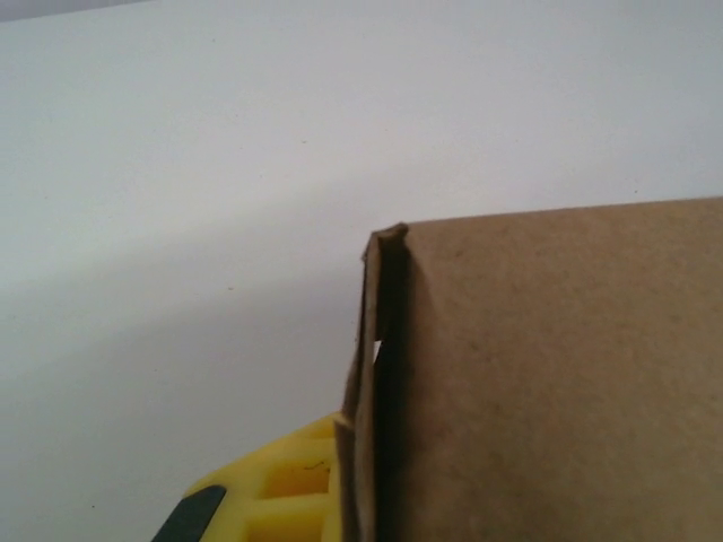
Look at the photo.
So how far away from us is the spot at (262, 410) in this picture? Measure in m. 0.146
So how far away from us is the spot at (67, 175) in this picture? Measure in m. 0.208
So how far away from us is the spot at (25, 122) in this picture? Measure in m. 0.230
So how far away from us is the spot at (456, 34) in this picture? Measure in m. 0.343
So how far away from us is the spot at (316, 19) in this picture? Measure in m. 0.339
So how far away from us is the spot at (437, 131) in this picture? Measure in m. 0.258
